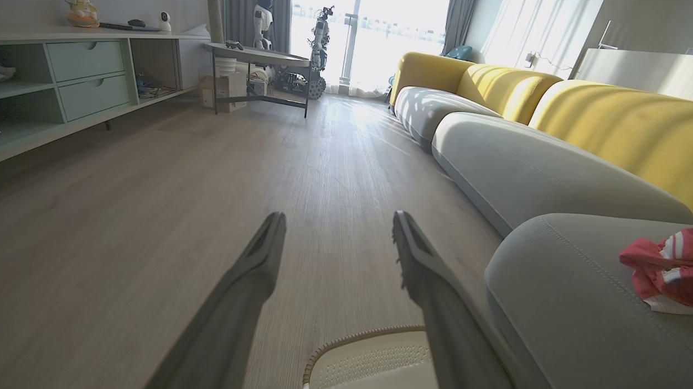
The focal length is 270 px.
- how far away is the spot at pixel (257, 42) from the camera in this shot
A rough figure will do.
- Approx. 2.9 m
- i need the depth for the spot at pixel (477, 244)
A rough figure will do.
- Approx. 1.1 m
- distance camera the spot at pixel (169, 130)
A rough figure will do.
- Approx. 1.6 m
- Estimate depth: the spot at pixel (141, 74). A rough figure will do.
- Approx. 1.7 m
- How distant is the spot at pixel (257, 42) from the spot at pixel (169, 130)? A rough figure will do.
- Approx. 1.8 m
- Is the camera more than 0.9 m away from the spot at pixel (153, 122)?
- Yep
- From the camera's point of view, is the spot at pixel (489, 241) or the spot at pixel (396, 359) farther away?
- The spot at pixel (489, 241)
